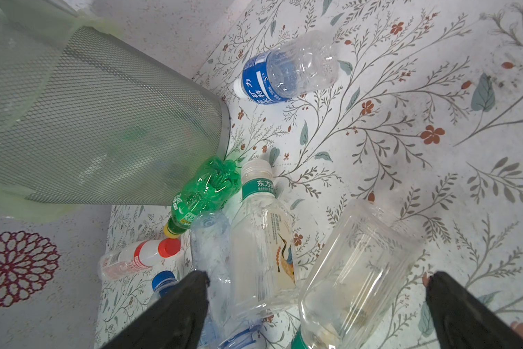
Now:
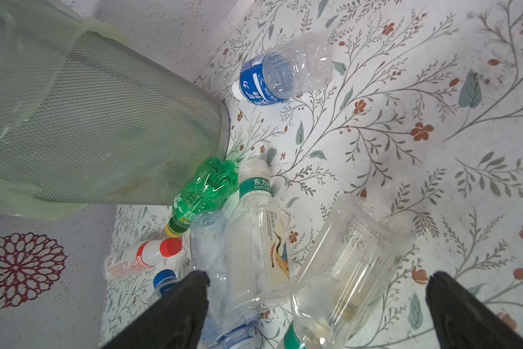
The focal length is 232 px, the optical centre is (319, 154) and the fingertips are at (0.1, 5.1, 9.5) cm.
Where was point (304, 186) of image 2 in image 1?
[308, 188]
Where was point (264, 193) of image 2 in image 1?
[268, 194]
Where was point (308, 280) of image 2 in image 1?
[315, 285]
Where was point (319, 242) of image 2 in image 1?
[328, 247]
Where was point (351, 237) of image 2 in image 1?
[359, 241]
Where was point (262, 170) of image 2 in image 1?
[265, 170]
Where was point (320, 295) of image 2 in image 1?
[326, 300]
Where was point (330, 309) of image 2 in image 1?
[337, 314]
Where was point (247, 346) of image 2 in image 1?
out of view
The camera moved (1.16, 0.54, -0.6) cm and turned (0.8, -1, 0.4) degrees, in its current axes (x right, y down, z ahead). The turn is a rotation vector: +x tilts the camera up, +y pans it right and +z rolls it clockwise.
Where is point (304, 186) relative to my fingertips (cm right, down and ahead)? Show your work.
In image 1: (308, 188)
Lens distortion: small
Without the rotation = (308, 188) rotated by (-0.8, 1, -0.4) degrees = (312, 191)
Parallax in x = 312 - 304 = 8 px, too small to triangulate
Depth ~ 29.0 cm
Right of the camera ~ -1.9 cm
Down from the camera ~ 3.7 cm
From the fingertips = (right, down, depth) - fingertips = (-1.9, 3.7, 29.0) - (0.1, 5.1, 9.5) = (-2.0, -1.4, 19.5) cm
If I closed now, would that point be between the fingertips? no
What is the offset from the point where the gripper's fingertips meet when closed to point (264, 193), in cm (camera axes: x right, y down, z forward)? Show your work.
In image 1: (268, 194)
Lens distortion: small
Without the rotation = (268, 194) rotated by (-0.8, 1, -0.4) degrees = (272, 198)
Parallax in x = 272 - 264 = 8 px, too small to triangulate
Depth ~ 28.9 cm
Right of the camera ~ -6.8 cm
Down from the camera ~ 4.5 cm
From the fingertips = (right, down, depth) - fingertips = (-6.8, 4.5, 28.9) - (0.1, 5.1, 9.5) = (-6.9, -0.6, 19.4) cm
If I closed now, would that point be between the fingertips? no
